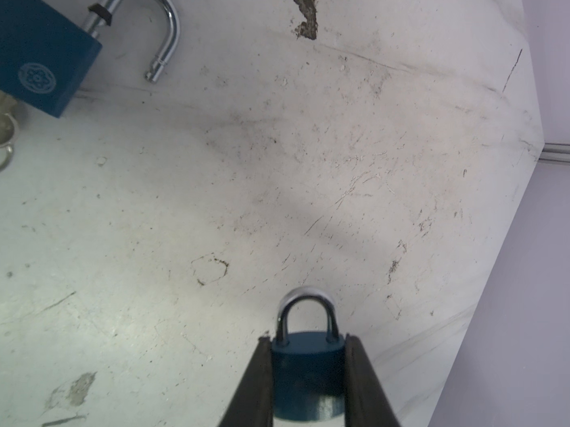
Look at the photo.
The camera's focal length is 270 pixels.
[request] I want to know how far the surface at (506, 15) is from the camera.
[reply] Approx. 12.3 inches.
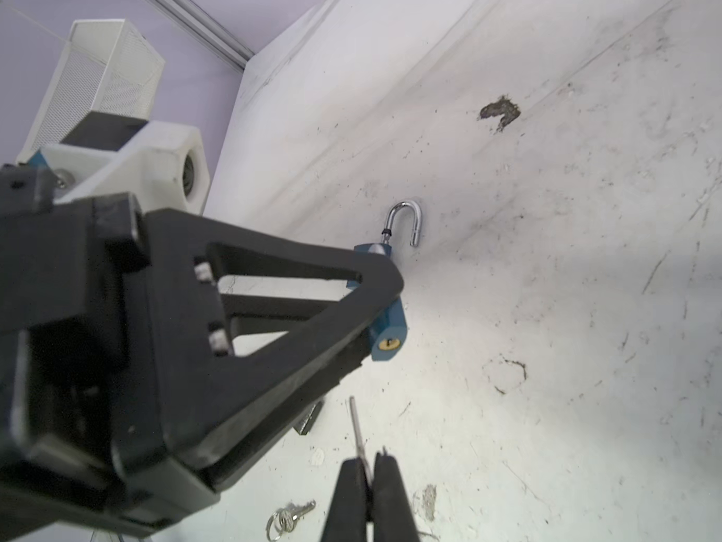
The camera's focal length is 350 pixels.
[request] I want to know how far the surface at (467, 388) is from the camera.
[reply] Approx. 8.3 inches.
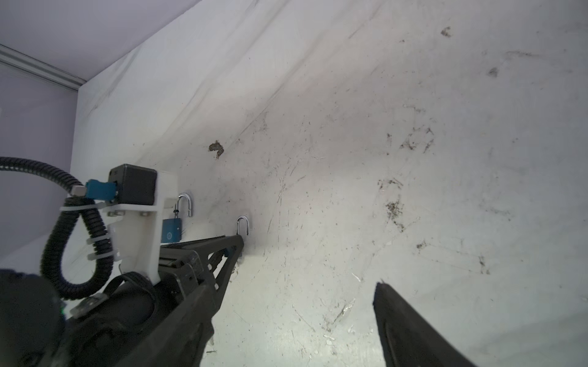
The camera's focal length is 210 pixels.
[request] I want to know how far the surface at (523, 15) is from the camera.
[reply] Approx. 6.9 inches.
